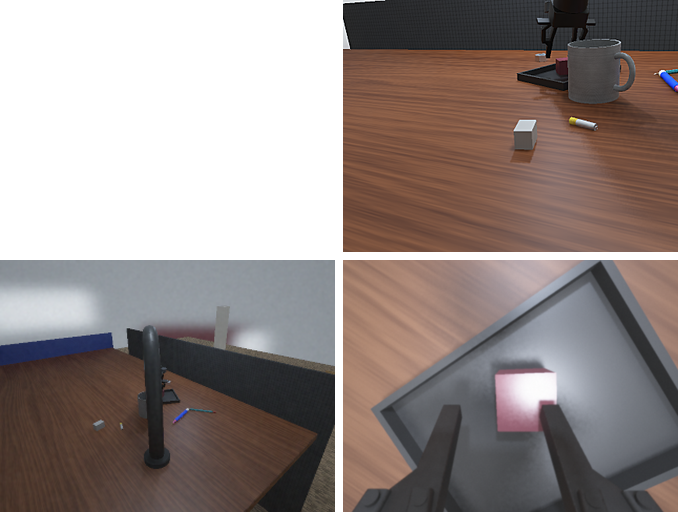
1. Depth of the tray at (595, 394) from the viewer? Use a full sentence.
From where the picture was taken, the tray at (595, 394) is about 13.3 centimetres away.
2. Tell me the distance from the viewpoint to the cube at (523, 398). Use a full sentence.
From the lens, the cube at (523, 398) is about 10.0 centimetres away.
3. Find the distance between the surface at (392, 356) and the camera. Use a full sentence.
From the viewpoint of this photo, the surface at (392, 356) is 13.1 centimetres away.
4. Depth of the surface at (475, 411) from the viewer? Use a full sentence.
In this image, the depth of the surface at (475, 411) is roughly 13.5 centimetres.
